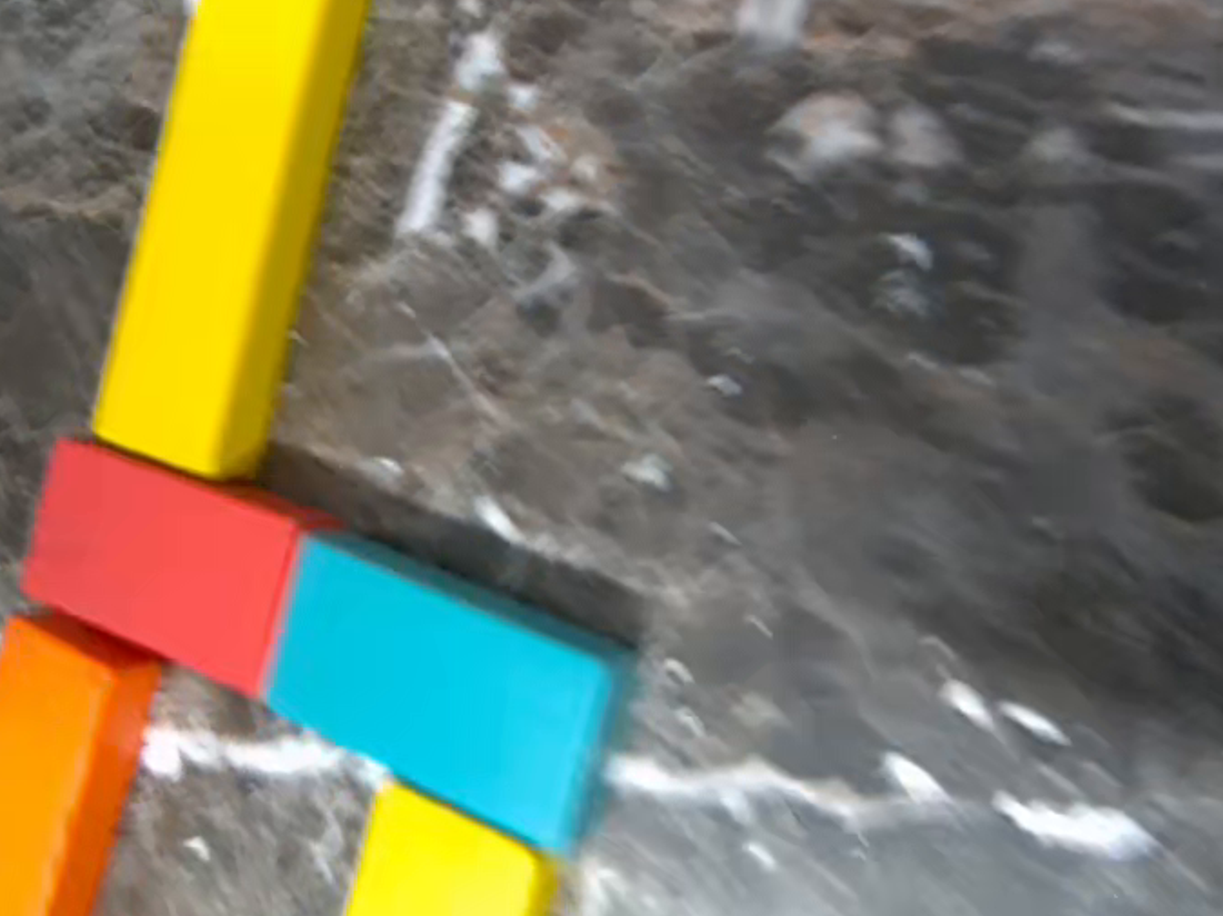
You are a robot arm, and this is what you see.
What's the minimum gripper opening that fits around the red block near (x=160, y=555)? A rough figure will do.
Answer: 30 mm
